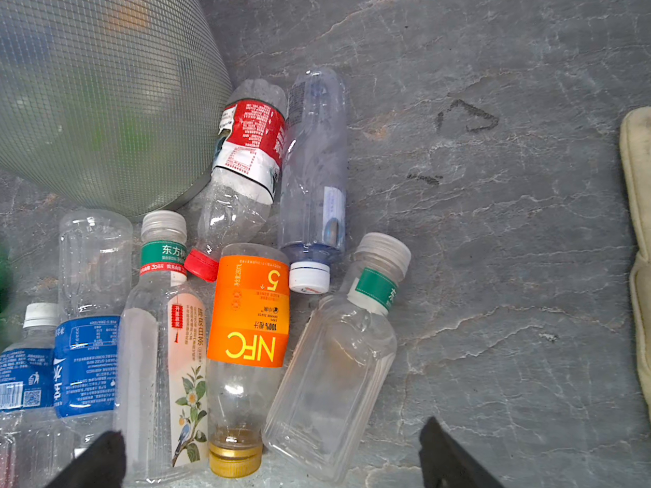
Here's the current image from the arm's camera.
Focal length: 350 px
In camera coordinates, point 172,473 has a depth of 8.8 inches.
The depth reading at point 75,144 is 8.8 inches.
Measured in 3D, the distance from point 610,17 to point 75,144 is 17.6 inches.
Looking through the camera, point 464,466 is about 3.1 inches away.
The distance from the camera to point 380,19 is 15.0 inches.
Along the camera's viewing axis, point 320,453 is 8.5 inches out.
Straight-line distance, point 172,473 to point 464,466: 8.7 inches.
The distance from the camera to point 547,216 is 11.9 inches.
